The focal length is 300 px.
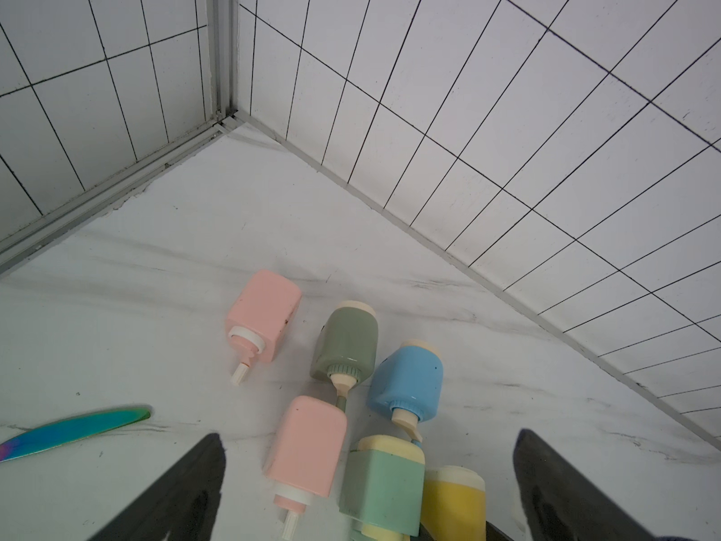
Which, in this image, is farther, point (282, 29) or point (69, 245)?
point (282, 29)

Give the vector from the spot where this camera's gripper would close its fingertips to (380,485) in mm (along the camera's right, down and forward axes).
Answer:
(17, 117, 158)

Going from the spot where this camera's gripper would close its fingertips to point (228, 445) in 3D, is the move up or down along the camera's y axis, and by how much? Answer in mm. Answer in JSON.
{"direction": "down", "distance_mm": 107}

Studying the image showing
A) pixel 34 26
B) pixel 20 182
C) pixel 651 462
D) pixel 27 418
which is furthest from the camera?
pixel 651 462

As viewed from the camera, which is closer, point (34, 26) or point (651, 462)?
point (34, 26)

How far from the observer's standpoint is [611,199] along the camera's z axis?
15.33 inches

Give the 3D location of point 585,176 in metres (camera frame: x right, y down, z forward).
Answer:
(0.281, -0.110, 0.386)

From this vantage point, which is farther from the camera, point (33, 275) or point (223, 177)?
point (223, 177)

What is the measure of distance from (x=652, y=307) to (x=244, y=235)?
1.955ft

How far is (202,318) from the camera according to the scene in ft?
1.101

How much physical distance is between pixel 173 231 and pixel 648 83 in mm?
540

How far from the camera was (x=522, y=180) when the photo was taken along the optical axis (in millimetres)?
419

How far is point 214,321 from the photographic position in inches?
13.36

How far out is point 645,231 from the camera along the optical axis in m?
0.396

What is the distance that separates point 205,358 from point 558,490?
0.326m

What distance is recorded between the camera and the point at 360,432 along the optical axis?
0.339 m

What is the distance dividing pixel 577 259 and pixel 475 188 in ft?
0.591

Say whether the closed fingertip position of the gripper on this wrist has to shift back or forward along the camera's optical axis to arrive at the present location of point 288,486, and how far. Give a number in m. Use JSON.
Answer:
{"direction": "forward", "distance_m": 0.137}

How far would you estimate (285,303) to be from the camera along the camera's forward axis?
301 millimetres

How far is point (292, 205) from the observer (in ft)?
1.503

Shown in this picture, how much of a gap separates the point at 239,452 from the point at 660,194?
53.8cm

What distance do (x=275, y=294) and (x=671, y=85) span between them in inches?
17.14

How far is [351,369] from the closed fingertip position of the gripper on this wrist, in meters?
0.201

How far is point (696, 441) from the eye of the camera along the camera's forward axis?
1.746 feet

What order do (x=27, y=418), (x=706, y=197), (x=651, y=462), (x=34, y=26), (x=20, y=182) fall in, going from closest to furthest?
1. (x=27, y=418)
2. (x=34, y=26)
3. (x=20, y=182)
4. (x=706, y=197)
5. (x=651, y=462)

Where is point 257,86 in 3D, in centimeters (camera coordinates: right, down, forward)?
(-16.9, -28.2, 49.8)

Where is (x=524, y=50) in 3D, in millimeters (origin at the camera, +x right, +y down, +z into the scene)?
(177, -224, 334)
